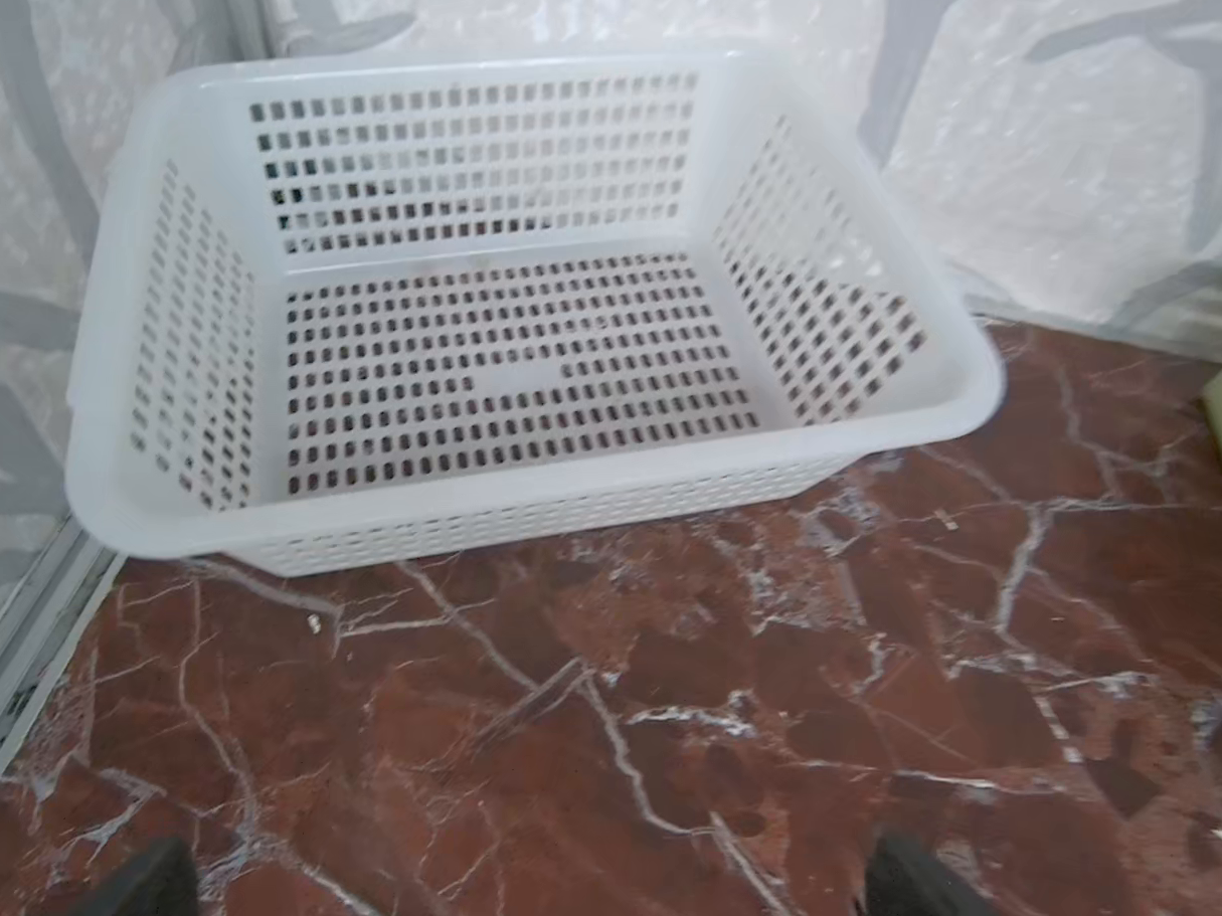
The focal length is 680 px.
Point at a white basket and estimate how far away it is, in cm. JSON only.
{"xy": [153, 327], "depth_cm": 28.1}
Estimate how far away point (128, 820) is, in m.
0.270
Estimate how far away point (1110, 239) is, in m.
0.419
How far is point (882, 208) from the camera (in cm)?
31.2
